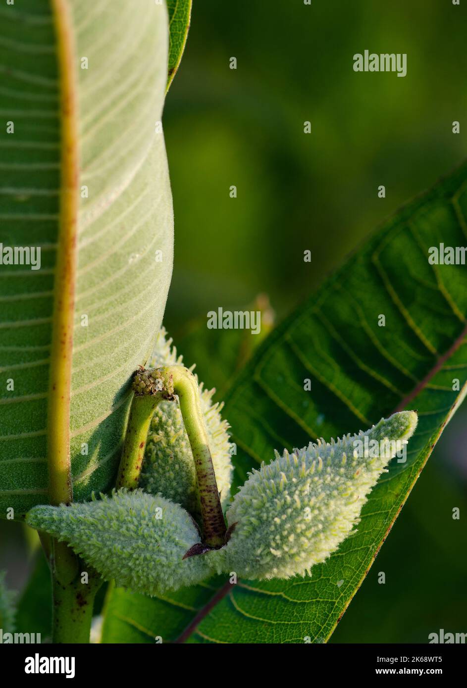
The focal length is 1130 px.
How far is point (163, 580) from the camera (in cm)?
37.5
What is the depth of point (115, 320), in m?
0.373
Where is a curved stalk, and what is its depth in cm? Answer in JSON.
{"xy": [195, 433], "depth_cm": 38.6}
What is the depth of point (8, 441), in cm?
38.3
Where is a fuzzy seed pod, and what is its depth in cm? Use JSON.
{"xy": [130, 539], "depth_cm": 37.2}
